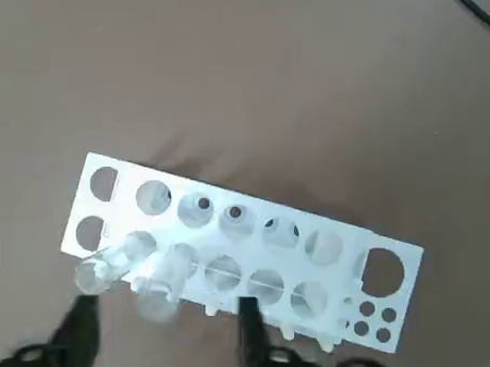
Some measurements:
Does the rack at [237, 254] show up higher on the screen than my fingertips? Yes.
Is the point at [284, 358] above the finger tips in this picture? No.
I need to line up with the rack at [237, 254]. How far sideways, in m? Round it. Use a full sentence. Measured left/right from the fingertips, the rack at [237, 254] sits 0.04 m right.
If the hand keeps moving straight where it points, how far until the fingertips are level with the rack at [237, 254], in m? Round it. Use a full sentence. The approach-axis offset between the TCP and the rack at [237, 254] is 0.11 m.
